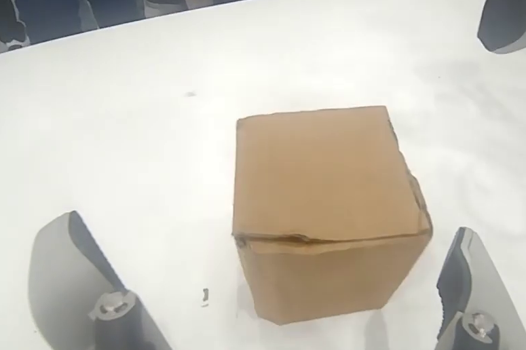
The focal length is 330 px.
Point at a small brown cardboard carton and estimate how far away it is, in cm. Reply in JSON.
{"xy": [326, 212], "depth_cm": 13.1}
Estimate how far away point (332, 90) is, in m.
0.322
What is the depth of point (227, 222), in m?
0.232
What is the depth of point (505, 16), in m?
0.222
